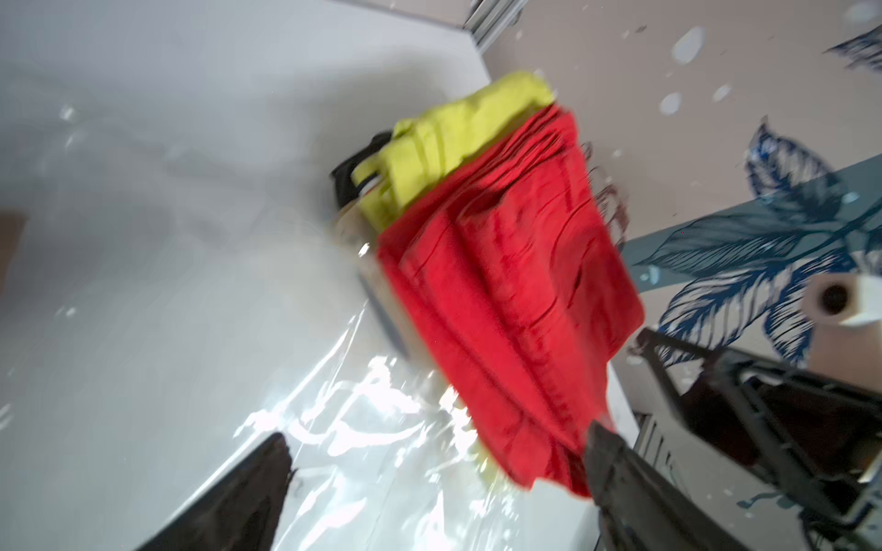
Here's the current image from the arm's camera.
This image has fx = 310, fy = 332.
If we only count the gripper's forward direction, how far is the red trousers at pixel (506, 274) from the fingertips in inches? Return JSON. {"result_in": 4.0}
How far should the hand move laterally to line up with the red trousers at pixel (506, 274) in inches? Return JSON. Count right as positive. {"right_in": 1.6}
